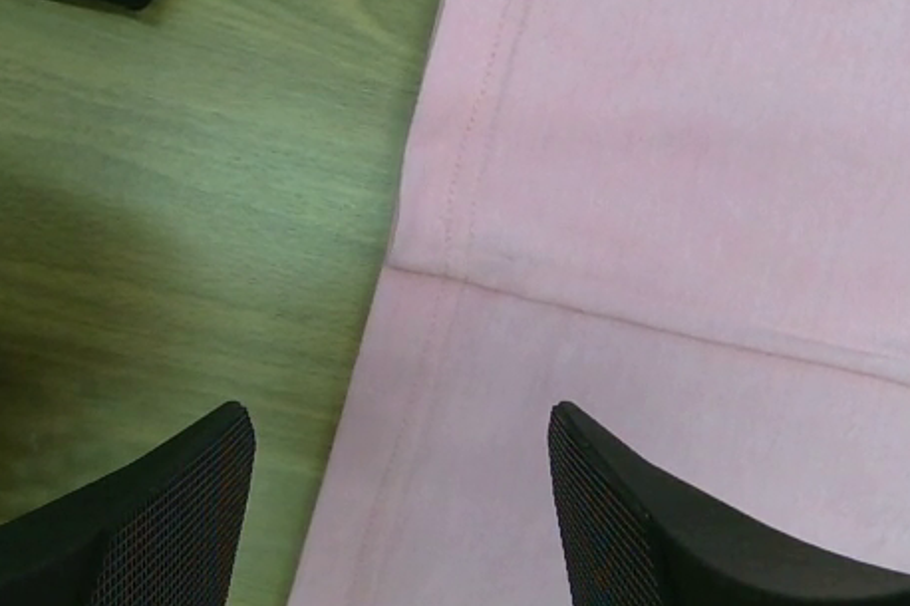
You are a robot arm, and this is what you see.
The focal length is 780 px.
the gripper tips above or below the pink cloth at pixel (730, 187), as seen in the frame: below
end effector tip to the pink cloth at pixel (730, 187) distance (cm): 12.5
